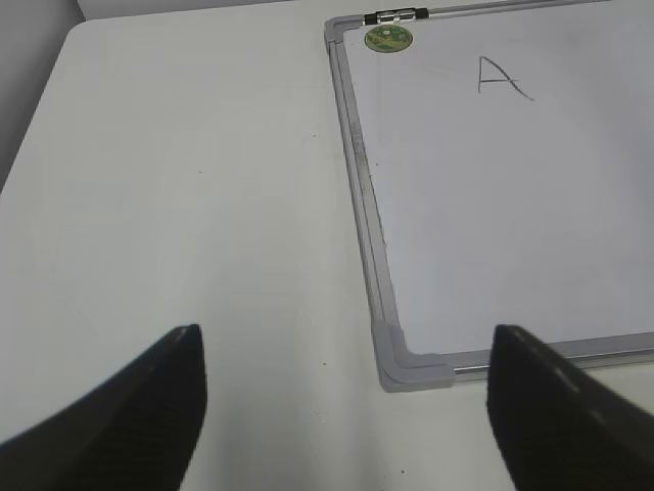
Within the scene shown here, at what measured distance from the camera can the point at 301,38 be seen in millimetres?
604

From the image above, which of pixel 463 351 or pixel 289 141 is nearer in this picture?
pixel 463 351

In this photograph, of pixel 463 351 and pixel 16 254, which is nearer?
pixel 463 351

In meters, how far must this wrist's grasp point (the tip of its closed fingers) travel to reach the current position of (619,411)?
0.06

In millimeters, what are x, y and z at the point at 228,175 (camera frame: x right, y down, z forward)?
(-93, -50, 474)

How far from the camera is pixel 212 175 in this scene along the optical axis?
0.47m

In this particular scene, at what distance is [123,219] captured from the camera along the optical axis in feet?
1.47

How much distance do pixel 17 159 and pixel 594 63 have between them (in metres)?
0.60

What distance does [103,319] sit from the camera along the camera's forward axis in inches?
15.23

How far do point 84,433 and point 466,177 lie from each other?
1.348 ft

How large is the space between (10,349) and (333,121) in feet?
1.12

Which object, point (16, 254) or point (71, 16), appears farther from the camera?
point (71, 16)

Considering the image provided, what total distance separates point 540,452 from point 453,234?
32.4 cm

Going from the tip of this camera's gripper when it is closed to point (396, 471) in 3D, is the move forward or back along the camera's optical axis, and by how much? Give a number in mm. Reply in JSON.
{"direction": "forward", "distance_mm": 190}

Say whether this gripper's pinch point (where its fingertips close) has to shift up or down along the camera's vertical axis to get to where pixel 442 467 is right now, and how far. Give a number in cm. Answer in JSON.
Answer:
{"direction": "down", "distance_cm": 11.0}

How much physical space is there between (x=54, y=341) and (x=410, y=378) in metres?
0.26

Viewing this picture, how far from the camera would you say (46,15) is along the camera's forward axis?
2.157ft

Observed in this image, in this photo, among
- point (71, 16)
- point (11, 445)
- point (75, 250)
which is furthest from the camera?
point (71, 16)

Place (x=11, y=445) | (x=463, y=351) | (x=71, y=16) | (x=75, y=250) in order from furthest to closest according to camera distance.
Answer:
(x=71, y=16), (x=75, y=250), (x=463, y=351), (x=11, y=445)

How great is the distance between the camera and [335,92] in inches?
21.06

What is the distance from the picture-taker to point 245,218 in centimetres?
43.9

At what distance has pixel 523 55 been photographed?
547mm

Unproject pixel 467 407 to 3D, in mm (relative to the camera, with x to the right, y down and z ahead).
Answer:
(92, 117, 330)

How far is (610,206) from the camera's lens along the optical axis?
0.42 metres

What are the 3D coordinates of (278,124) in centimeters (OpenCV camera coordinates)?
(-5.0, -10.7, 51.3)

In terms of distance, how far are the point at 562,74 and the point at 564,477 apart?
1.720 feet

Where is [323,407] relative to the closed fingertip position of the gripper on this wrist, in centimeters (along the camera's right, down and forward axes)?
(-0.5, 8.3, 21.6)
